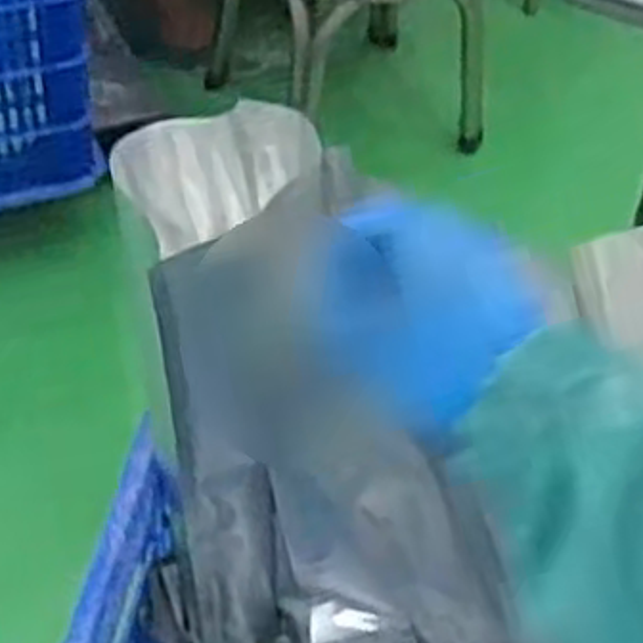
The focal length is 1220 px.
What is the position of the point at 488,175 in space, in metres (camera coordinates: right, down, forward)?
(0.219, -0.193, 1.608)

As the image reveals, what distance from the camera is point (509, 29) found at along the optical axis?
4.918 feet

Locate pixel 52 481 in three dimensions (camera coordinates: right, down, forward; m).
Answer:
(-0.256, 0.151, 1.170)

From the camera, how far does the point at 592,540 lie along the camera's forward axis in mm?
417

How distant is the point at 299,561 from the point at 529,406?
27.0 cm

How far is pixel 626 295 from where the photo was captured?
2.192ft

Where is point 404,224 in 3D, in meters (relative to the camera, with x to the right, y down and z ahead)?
(0.035, -0.041, 0.521)

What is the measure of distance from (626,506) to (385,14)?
58.73 inches

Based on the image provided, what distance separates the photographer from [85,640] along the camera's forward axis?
2.028 ft

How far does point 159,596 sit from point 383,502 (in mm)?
175

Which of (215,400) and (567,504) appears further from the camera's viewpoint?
(215,400)

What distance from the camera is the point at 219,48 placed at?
5.444 feet

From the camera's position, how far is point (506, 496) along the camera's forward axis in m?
0.440

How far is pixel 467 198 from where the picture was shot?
1645 millimetres

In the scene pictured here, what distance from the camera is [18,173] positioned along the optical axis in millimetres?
1327

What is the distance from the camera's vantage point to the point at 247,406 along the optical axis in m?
0.614

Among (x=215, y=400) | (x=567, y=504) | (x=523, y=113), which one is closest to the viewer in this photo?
(x=567, y=504)

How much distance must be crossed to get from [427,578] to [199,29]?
1.183 m

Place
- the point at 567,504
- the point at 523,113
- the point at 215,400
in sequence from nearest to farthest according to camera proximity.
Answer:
the point at 567,504 < the point at 215,400 < the point at 523,113

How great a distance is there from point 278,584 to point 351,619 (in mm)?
46

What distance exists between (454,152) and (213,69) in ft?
1.193
